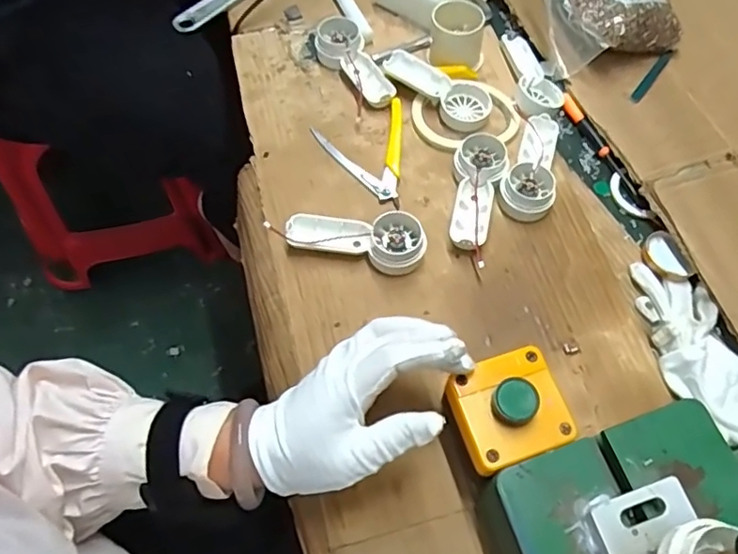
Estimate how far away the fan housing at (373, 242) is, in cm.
47.7
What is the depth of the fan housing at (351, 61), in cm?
56.7
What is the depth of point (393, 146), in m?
0.523
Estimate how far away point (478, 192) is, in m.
0.492
